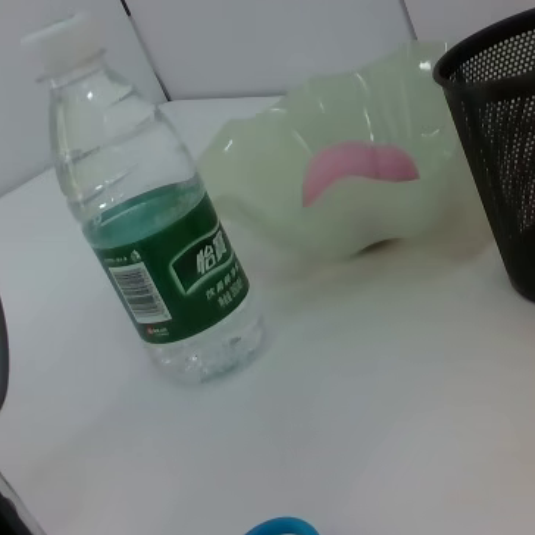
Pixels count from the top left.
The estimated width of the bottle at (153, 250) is 5.8 cm.
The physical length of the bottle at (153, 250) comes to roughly 17.6 cm.
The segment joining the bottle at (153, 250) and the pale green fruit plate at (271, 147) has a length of 20.1 cm.
